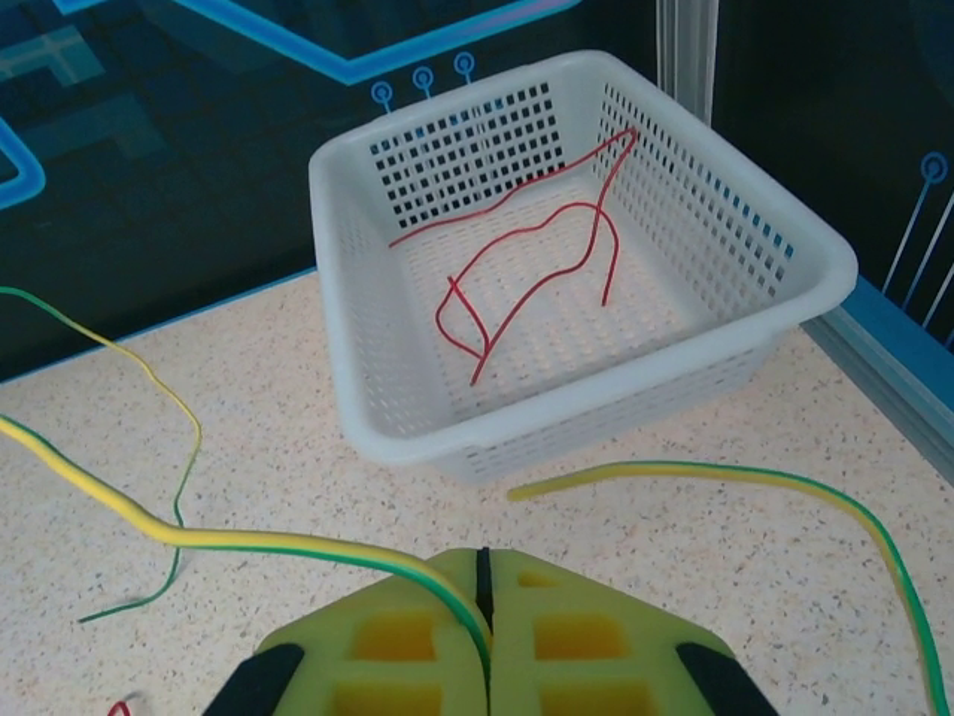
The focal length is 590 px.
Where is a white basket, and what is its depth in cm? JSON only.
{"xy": [726, 261], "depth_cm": 36.4}
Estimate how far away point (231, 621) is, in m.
0.343
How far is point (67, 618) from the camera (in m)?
0.372
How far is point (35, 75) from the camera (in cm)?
42.1
